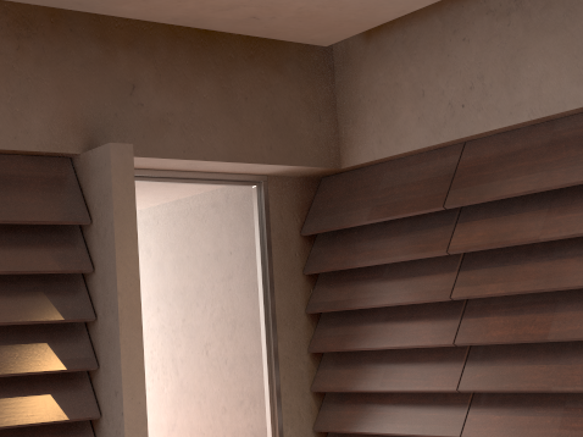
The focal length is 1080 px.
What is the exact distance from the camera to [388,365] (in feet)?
15.9

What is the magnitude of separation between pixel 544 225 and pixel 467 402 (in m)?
0.85

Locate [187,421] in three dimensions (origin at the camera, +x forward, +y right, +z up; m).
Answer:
(4.80, -0.47, -0.91)

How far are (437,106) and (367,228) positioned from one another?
2.29ft

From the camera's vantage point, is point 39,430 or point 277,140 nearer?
point 39,430

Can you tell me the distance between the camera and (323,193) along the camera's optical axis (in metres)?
5.31

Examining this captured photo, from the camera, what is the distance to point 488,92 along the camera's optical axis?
4.43 m

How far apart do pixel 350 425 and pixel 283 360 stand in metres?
0.45

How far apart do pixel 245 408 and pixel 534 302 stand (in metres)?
1.51

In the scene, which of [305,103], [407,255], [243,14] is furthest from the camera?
[305,103]

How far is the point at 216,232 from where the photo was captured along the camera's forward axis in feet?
16.5

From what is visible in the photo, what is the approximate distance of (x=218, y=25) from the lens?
4.44 meters

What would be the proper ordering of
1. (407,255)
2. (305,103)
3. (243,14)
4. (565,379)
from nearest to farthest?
1. (565,379)
2. (243,14)
3. (407,255)
4. (305,103)

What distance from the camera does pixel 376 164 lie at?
5.09 metres

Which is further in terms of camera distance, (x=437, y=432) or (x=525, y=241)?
(x=437, y=432)

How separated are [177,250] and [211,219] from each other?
24 cm

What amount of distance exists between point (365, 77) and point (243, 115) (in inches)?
24.3

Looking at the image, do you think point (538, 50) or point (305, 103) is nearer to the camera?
point (538, 50)

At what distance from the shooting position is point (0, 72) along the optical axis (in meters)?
4.18

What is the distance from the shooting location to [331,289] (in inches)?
203

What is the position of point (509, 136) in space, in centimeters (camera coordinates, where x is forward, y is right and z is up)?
(442, 89, 33)

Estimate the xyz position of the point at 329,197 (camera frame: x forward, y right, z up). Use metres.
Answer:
(5.25, 0.19, 0.10)

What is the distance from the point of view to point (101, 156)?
4196 millimetres
